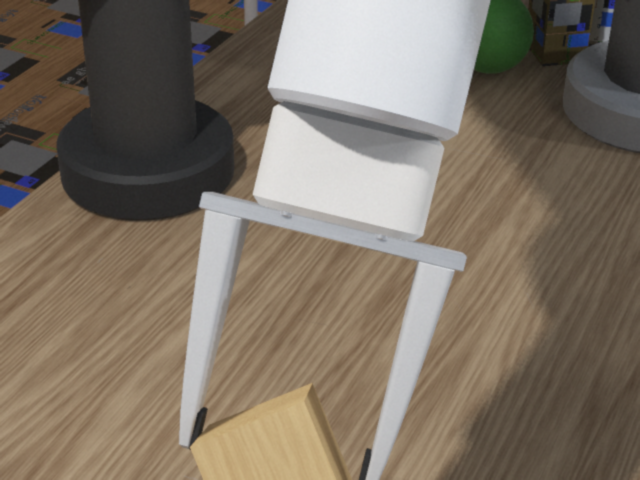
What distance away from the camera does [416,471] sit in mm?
635

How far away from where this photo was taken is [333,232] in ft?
1.396

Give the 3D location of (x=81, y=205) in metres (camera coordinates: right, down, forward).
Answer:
(-0.161, -0.023, 0.829)

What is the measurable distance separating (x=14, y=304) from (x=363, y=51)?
1.357 ft

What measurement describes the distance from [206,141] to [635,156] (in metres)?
0.314

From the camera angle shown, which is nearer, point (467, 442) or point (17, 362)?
point (467, 442)

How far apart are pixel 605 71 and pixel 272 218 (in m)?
0.566

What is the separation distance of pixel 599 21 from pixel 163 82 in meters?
0.418

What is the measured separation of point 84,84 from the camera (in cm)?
262.0

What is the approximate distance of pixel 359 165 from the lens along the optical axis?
422mm

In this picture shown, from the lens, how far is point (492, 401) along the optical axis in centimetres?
68.0

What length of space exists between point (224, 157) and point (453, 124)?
1.409ft

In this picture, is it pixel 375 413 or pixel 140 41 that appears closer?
pixel 375 413

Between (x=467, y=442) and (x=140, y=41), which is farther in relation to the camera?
(x=140, y=41)

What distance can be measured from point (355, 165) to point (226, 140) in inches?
16.93

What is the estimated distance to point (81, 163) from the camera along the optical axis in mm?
815

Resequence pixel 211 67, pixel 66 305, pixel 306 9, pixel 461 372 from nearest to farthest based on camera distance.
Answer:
pixel 306 9 → pixel 461 372 → pixel 66 305 → pixel 211 67

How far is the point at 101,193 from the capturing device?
811 mm

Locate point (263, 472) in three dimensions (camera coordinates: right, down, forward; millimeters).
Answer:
(-19, 80, 419)

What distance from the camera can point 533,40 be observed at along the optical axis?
3.365 ft

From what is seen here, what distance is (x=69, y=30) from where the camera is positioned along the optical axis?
2836mm

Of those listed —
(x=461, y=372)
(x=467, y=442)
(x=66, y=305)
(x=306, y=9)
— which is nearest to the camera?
(x=306, y=9)

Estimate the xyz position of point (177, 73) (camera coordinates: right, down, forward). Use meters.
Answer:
(-0.093, -0.109, 0.799)
